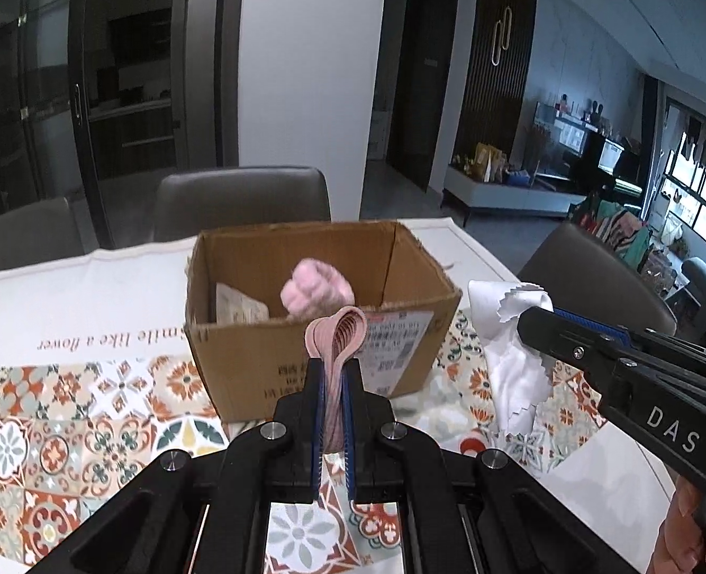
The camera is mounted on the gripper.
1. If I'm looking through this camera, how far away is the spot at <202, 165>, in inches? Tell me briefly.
53.1 in.
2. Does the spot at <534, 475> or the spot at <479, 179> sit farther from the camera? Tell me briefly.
The spot at <479, 179> is further.
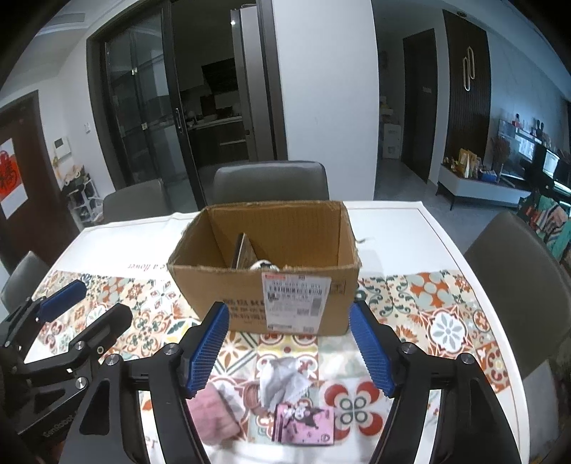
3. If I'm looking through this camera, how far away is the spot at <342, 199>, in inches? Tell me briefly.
59.6 in.
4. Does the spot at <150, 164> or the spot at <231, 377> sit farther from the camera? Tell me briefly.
The spot at <150, 164> is further.
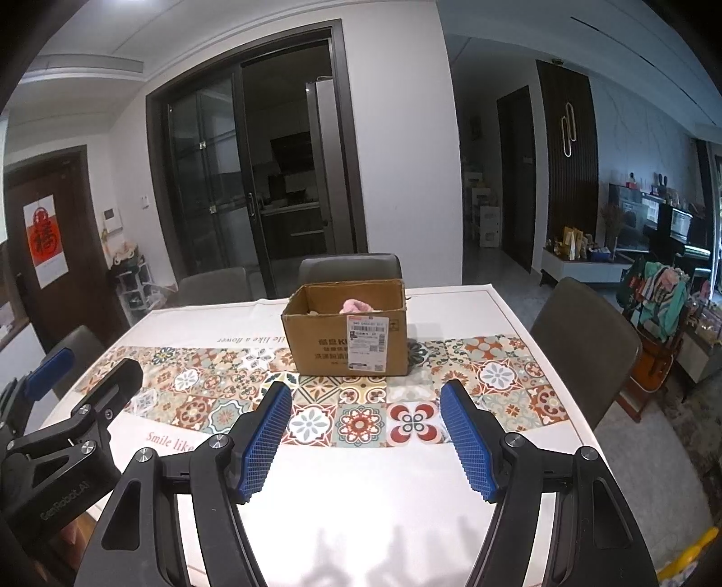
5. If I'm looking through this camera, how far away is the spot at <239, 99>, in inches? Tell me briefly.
51.7 in.
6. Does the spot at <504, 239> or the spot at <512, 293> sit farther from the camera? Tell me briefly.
The spot at <504, 239> is further.
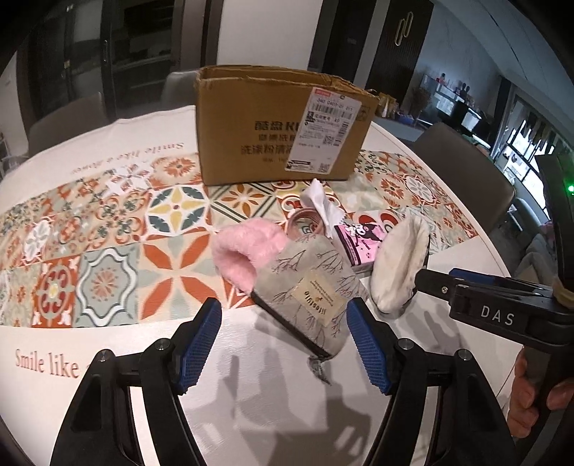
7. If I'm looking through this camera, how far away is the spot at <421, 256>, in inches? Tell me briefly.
7.1 in.
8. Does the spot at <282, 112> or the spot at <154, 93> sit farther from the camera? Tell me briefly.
The spot at <154, 93> is further.
